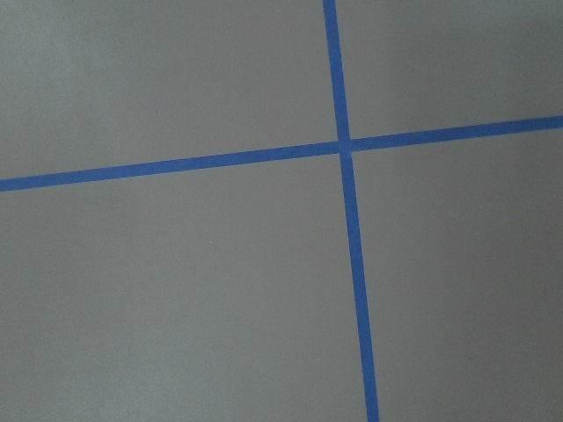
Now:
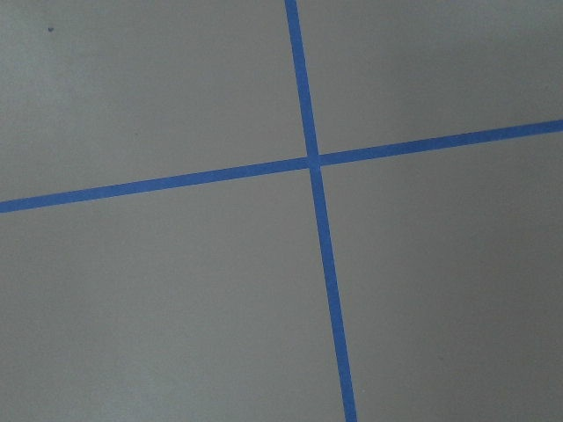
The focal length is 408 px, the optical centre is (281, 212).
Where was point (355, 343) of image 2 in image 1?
[381, 339]
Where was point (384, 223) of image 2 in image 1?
[417, 215]
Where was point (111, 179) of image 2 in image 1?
[128, 159]
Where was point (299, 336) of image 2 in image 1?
[322, 330]
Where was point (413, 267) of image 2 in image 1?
[445, 262]
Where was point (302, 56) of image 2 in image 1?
[336, 32]
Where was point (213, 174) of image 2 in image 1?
[237, 156]
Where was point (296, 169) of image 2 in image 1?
[326, 154]
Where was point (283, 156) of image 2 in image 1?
[312, 140]
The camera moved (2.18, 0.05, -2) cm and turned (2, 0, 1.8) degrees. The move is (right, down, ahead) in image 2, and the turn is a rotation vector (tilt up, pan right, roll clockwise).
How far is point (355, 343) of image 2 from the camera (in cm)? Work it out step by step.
Match in image 1: (381, 339)
Lens distortion: small
Corrected for the turn = (381, 339) rotated by (-2, 0, -1.8) degrees = (386, 352)
Shift in x = 386 - 355 = 31 px
Pixels from centre = 386 - 281 = 105 px
Depth = (focal length * move right - pixels from centre * move ahead) / shift = (408 * 2.18 - 105 * (-2)) / 31 = (889.44 - (-210)) / 31 = 1099.44 / 31 = 35.5 cm
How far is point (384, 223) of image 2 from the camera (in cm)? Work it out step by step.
Match in image 1: (417, 215)
Lens distortion: small
Corrected for the turn = (417, 215) rotated by (-2, 0, -1.8) degrees = (417, 225)
Shift in x = 417 - 384 = 33 px
Pixels from centre = 417 - 281 = 136 px
Depth = (focal length * move right - pixels from centre * move ahead) / shift = (408 * 2.18 - 136 * (-2)) / 33 = (889.44 - (-272)) / 33 = 1161.44 / 33 = 35.2 cm
